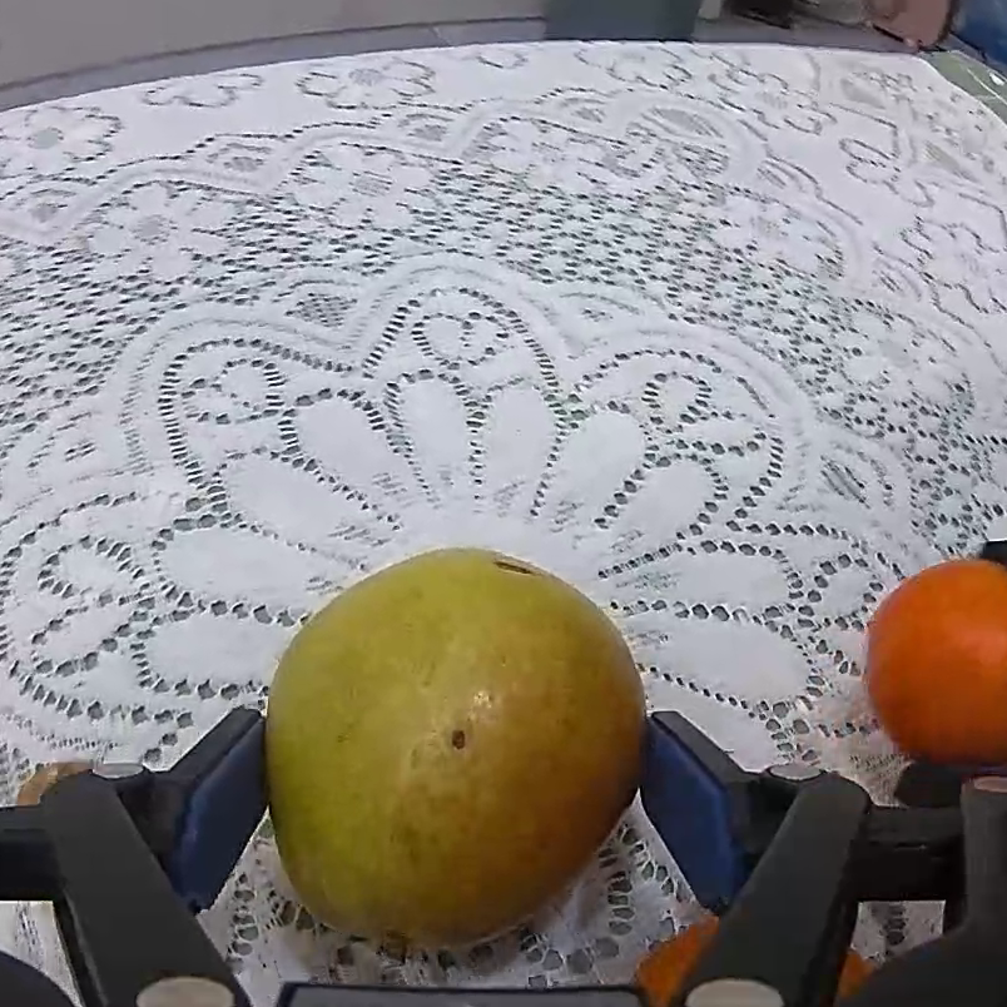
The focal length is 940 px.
**Question:** To find the small orange near column 970, row 658 in the image after spotting the yellow fruit near column 455, row 720, should I look left or right?
**Answer:** right

**Question:** Suppose I flip the picture like a mirror. Where does the yellow fruit near column 455, row 720 land relative to the small orange near column 970, row 658: right or left?
**Answer:** right

